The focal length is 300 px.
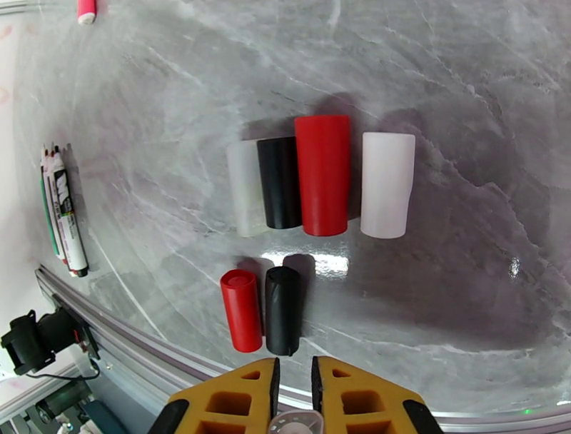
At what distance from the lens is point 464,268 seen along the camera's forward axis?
0.297ft

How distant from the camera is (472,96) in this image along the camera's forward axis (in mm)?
75

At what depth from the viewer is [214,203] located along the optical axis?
136 millimetres

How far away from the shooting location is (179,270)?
16.4 cm

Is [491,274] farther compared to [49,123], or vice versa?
[49,123]

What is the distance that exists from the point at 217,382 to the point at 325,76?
3.99 inches

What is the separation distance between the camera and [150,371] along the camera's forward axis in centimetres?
25.0

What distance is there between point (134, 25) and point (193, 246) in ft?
0.464

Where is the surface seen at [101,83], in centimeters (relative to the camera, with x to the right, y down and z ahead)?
(-13.5, -9.5, 16.2)

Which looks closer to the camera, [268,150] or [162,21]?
[268,150]

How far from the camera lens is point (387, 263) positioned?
10.4 centimetres

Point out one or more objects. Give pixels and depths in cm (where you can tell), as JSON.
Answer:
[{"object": "pen caps", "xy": [322, 175], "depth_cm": 9.2}, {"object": "pale cap", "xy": [294, 422]}, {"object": "table", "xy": [464, 286], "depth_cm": 9.2}]

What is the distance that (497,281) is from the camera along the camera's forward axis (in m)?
0.085

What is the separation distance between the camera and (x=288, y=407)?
159mm

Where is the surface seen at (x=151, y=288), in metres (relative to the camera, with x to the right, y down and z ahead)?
(-0.098, 0.049, 0.188)

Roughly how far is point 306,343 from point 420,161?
95mm

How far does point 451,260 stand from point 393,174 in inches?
1.50

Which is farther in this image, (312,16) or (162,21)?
(162,21)
